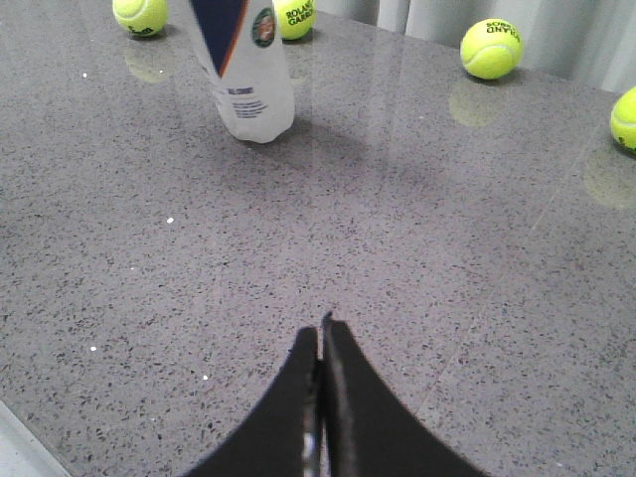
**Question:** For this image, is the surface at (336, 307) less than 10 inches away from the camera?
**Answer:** no

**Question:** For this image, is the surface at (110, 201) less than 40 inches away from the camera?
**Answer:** yes

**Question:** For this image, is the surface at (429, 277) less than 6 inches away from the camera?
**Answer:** no

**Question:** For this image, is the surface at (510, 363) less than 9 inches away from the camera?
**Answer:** no

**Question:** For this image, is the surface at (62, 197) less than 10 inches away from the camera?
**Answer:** no

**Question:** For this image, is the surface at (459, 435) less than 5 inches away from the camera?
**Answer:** no

